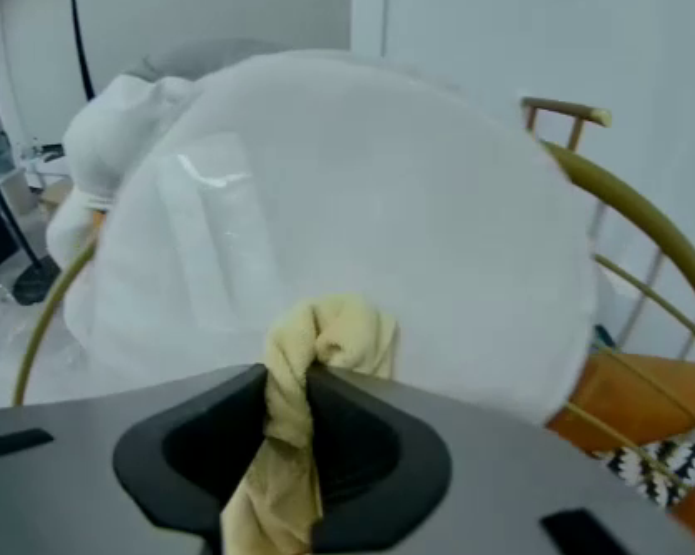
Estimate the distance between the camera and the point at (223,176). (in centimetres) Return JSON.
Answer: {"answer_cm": 11.4}
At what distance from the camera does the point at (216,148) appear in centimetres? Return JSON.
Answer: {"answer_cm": 11.0}
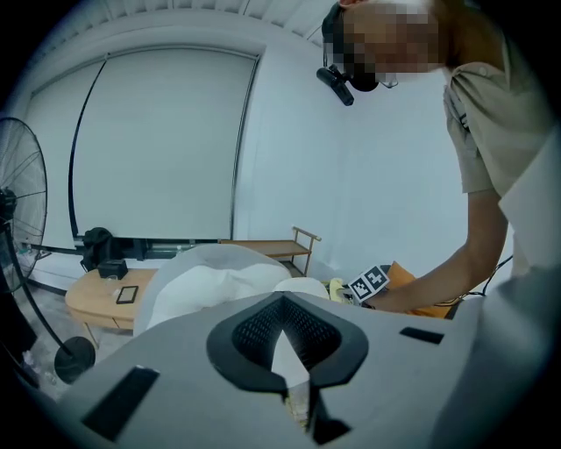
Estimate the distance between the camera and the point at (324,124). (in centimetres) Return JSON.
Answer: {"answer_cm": 112.8}
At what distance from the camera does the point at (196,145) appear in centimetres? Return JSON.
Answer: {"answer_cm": 87.4}
